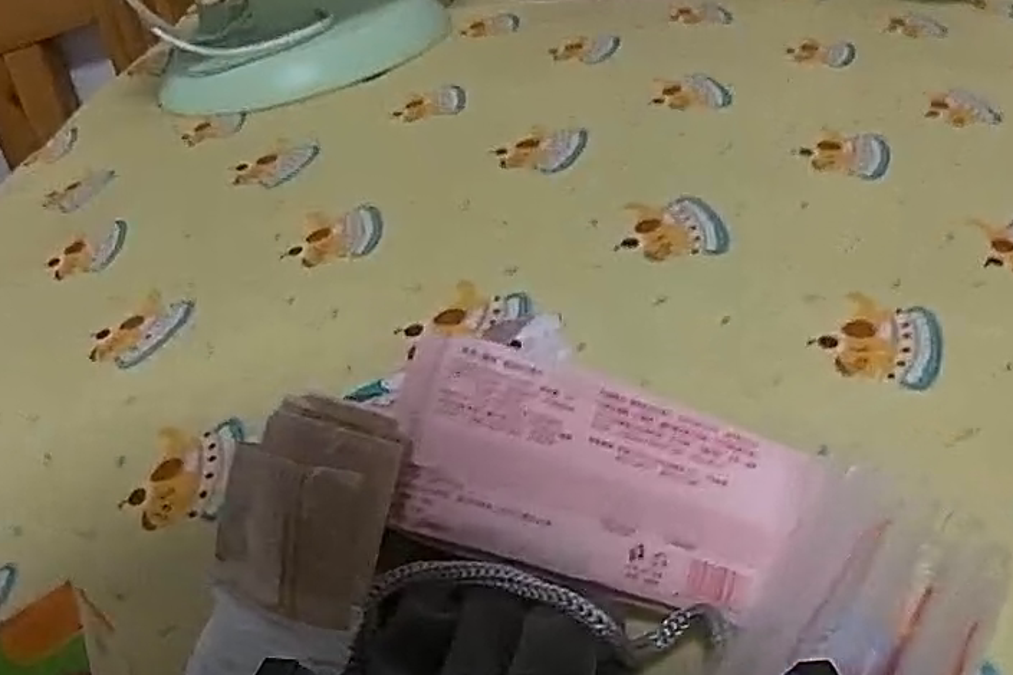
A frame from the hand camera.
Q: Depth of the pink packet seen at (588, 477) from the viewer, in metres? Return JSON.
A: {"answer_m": 0.156}
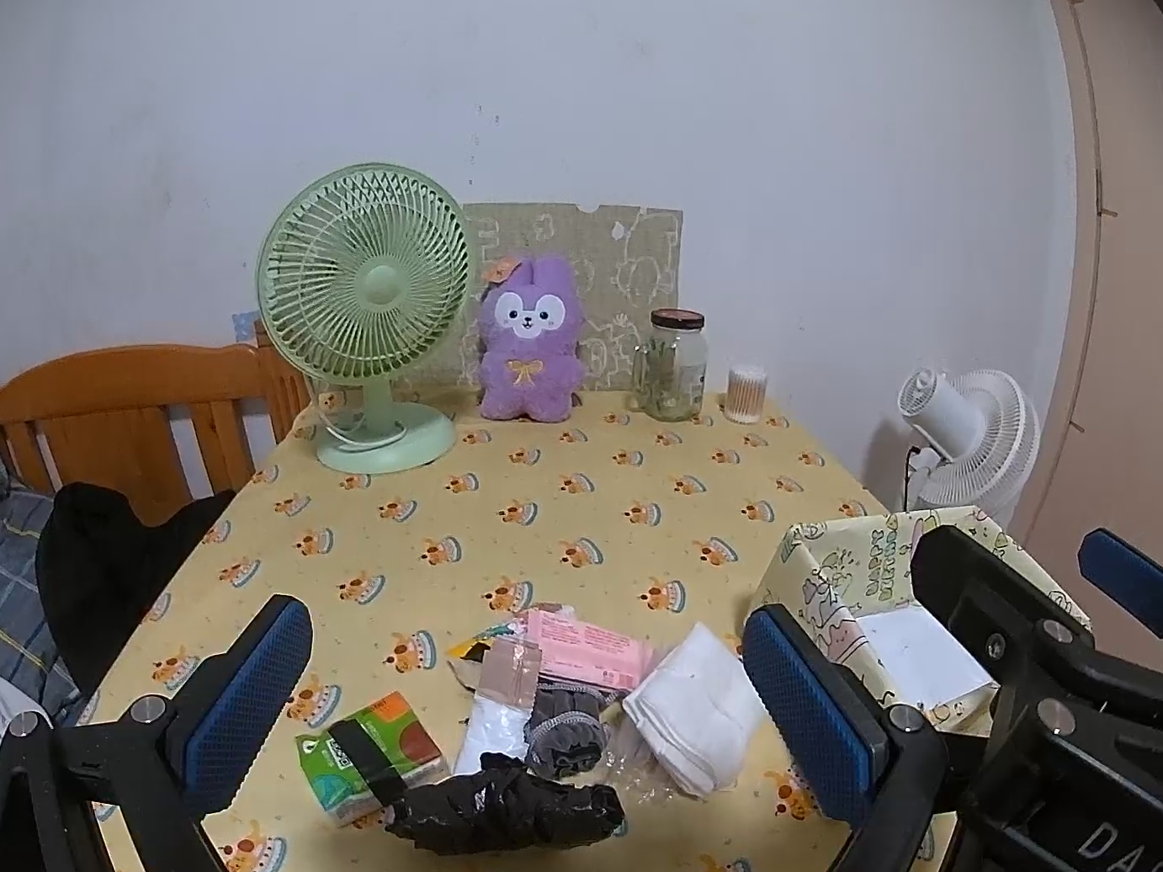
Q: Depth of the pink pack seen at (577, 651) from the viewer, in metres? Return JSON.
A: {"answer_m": 0.281}
